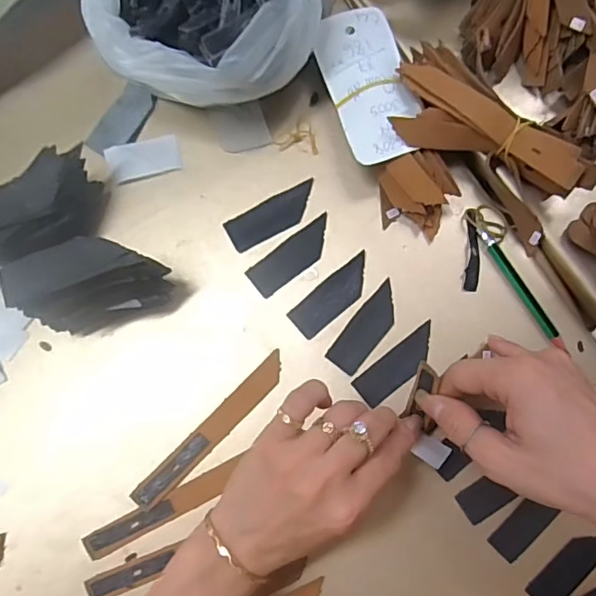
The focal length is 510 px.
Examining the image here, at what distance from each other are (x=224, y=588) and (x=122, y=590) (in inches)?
3.80

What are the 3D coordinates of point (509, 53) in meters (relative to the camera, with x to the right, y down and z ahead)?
(0.142, -0.159, 0.348)

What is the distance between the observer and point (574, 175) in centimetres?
30.5

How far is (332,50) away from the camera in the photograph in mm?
357

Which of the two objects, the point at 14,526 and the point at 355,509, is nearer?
the point at 355,509

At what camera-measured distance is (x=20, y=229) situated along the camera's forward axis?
340 mm

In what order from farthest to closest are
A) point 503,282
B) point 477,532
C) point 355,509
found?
point 503,282, point 477,532, point 355,509

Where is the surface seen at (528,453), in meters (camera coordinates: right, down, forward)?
(0.112, 0.075, 0.226)

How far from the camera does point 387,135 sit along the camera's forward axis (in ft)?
1.106

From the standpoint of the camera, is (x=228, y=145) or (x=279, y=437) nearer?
(x=279, y=437)

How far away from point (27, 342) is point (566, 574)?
0.379 m

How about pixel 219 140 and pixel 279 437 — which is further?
pixel 219 140

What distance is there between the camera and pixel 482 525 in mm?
297

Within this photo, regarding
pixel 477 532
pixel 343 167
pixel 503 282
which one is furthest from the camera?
pixel 343 167

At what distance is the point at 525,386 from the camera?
0.231m

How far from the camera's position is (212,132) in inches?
14.86

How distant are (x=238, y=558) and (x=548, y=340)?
0.232m

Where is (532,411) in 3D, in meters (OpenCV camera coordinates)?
(0.113, 0.054, 0.226)

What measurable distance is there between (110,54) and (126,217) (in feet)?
0.299

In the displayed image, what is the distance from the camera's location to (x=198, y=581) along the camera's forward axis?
0.855 ft

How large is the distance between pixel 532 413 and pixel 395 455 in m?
0.080

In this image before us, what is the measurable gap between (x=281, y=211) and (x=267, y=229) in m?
0.016

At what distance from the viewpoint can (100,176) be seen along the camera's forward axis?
1.240ft
